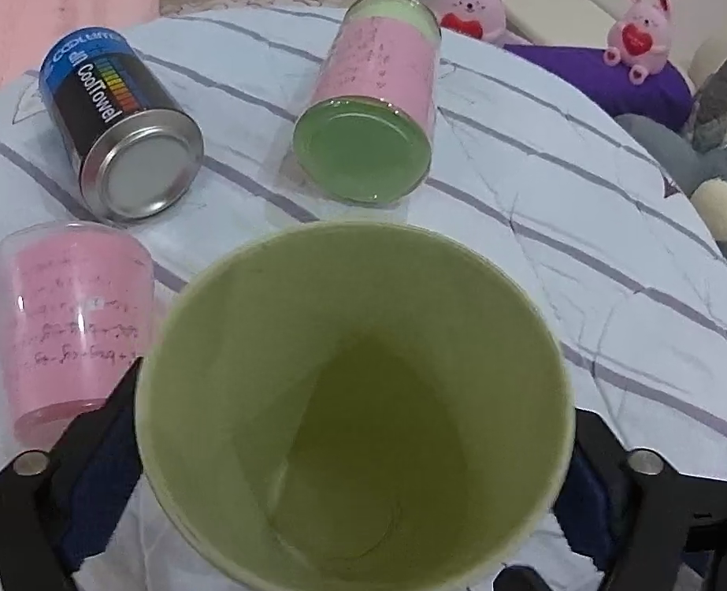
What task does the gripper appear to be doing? Holding or moving a cup
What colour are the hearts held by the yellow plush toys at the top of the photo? The hearts are red, but the toys holding them are pink, not yellow.
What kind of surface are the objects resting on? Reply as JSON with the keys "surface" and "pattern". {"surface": "white fabric", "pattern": "dark stripes"}
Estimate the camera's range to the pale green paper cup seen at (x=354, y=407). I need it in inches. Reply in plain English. The depth is 5.8 inches.
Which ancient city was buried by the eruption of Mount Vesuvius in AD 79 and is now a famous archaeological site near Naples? Pompeii was buried by the eruption of Mount Vesuvius in AD 79.
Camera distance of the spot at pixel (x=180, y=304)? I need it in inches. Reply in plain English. Estimated at 3.6 inches.
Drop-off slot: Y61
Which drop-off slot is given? Y61
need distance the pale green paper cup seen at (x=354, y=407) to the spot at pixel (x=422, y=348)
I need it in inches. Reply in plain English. 1.4 inches
